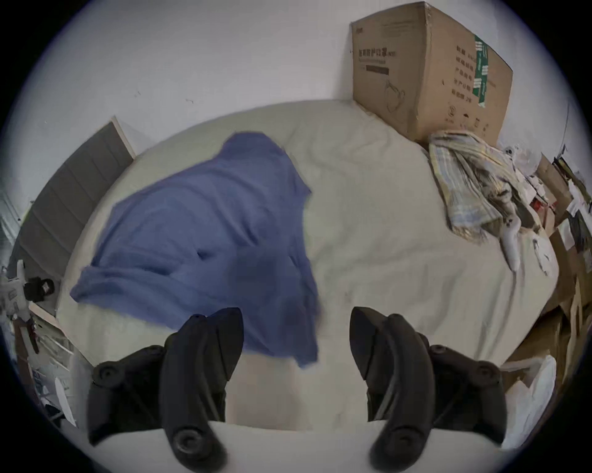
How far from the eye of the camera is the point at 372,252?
0.744ft

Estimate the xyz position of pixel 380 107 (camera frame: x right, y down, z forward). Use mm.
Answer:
(349, -535, 541)

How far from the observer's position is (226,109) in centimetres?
77.4

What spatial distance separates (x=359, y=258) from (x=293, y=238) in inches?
3.78

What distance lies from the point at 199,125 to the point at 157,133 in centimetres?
34.8

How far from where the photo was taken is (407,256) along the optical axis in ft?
0.707

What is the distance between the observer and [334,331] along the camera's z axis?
175mm

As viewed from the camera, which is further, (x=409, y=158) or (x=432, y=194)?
(x=409, y=158)

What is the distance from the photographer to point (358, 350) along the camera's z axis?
0.272 feet

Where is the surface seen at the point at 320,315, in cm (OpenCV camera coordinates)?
(2.8, 9.0, 18.8)

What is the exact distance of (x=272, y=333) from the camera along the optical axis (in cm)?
17.8

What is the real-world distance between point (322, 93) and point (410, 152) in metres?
0.703

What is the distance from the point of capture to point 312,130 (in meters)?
0.475

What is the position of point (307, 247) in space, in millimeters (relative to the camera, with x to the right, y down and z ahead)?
(16, 15, 243)

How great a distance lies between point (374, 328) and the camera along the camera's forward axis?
0.073m

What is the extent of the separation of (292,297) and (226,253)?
120 mm

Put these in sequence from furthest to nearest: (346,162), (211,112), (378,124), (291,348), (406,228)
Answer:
1. (211,112)
2. (378,124)
3. (346,162)
4. (406,228)
5. (291,348)

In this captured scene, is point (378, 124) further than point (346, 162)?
Yes

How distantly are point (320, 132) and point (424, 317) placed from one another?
1.685 feet

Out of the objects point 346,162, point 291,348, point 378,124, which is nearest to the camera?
point 291,348

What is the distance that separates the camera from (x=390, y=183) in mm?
305

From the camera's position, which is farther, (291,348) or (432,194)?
(432,194)

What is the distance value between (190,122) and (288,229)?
3.488ft
